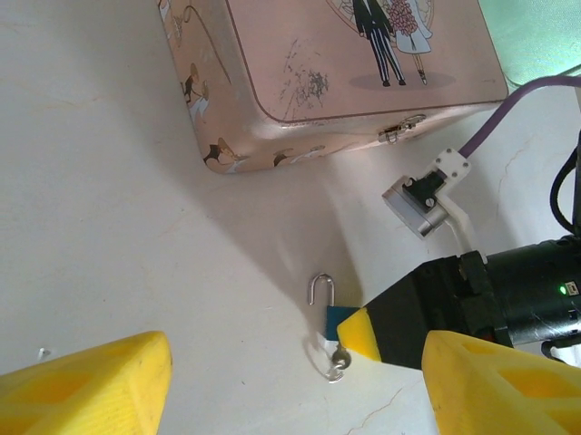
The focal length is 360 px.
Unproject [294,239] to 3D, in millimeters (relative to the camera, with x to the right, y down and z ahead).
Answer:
(3, 17, 263)

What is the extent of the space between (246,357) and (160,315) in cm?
6.2

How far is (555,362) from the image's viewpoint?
7.1 cm

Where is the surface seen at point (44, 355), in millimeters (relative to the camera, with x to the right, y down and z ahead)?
(-123, 69, 176)

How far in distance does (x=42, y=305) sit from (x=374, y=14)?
25.3cm

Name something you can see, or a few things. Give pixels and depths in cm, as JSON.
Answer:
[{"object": "shackle", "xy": [320, 288], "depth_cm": 26.6}, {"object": "table", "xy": [110, 227], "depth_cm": 20.2}, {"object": "pink tin", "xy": [309, 83], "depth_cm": 18.5}]

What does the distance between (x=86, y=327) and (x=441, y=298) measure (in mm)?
194

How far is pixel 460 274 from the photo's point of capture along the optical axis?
7.91 inches

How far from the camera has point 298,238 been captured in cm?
26.5

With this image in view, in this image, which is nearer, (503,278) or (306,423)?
(503,278)

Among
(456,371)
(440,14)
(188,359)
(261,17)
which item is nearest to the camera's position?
(456,371)

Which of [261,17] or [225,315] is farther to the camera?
[225,315]

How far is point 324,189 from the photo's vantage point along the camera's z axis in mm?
285

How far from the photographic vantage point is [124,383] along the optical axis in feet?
0.23

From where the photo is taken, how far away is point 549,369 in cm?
6.9

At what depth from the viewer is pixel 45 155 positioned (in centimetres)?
19.2

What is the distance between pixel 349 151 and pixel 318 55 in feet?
0.41

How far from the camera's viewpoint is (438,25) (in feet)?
0.84
